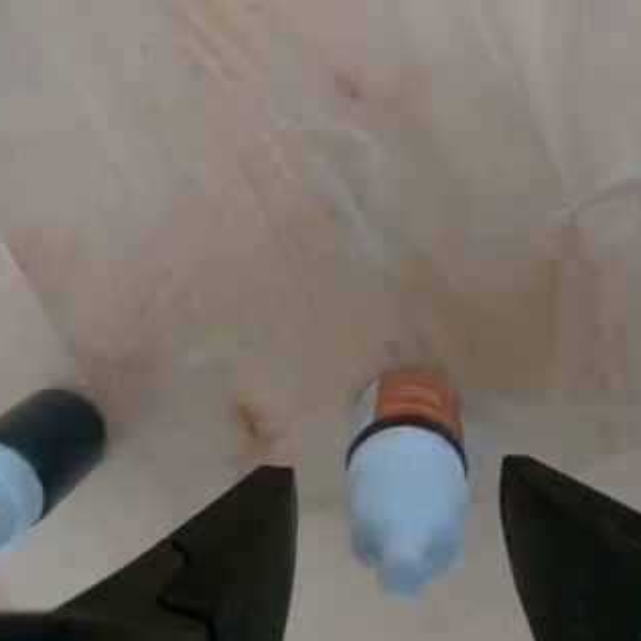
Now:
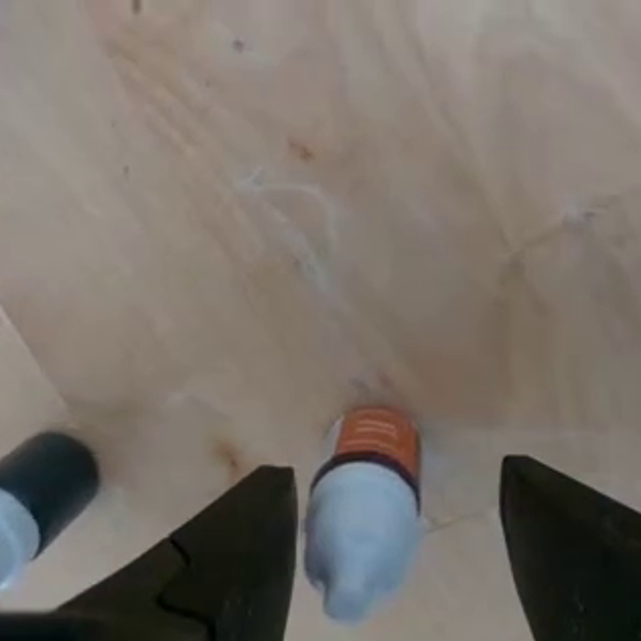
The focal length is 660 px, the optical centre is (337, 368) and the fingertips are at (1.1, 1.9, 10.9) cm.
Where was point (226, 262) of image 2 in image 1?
[257, 207]
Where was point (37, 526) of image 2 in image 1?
[41, 487]
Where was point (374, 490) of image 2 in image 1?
[421, 455]
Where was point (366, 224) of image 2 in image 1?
[413, 172]
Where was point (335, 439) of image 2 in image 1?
[372, 403]
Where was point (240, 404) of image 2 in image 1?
[264, 364]
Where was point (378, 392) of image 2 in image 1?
[415, 356]
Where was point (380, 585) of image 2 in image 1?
[438, 554]
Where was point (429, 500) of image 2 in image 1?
[472, 470]
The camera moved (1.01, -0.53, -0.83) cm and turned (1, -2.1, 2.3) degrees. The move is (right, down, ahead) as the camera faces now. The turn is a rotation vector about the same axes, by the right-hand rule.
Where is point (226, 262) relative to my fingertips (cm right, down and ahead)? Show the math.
Same point in image 1: (257, 207)
Lens distortion: small
Without the rotation = (257, 207) rotated by (-1, 2.1, -2.3) degrees = (276, 223)
Disparity in x = 276 − 226 = 50 px
Pixels from centre = 276 − 337 = -61 px
Depth = (focal length × move right − pixels from centre × move ahead) / disparity = (660 × 1.01 − (-61) × (-0.83)) / 50 = (666.6 − 50.63) / 50 = 615.97 / 50 = 12.3 cm
Right of the camera = (x − centre x) × depth / focal length = (226 − 337) × 12.3 / 660 = -2.1 cm
Down from the camera = (y − centre y) × depth / focal length = (262 − 368) × 12.3 / 660 = -2.0 cm
From the fingertips = (right, down, depth) − fingertips = (-2.1, -2.0, 12.3) − (1.1, 1.9, 10.9) = (-3.2, -3.9, 1.4) cm
Between the fingers? no
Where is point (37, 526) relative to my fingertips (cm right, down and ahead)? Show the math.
Same point in image 1: (41, 487)
Lens distortion: small
Without the rotation = (41, 487) rotated by (-1, 2.1, -2.3) degrees = (74, 508)
Disparity in x = 74 − 37 = 37 px
Pixels from centre = 74 − 337 = -263 px
Depth = (focal length × move right − pixels from centre × move ahead) / disparity = (660 × 1.01 − (-263) × (-0.83)) / 37 = (666.6 − 218.29) / 37 = 448.31 / 37 = 12.1 cm
Right of the camera = (x − centre x) × depth / focal length = (37 − 337) × 12.1 / 660 = -5.5 cm
Down from the camera = (y − centre y) × depth / focal length = (526 − 368) × 12.1 / 660 = 2.9 cm
From the fingertips = (right, down, depth) − fingertips = (-5.5, 2.9, 12.1) − (1.1, 1.9, 10.9) = (-6.6, 1.0, 1.2) cm
Between the fingers? no
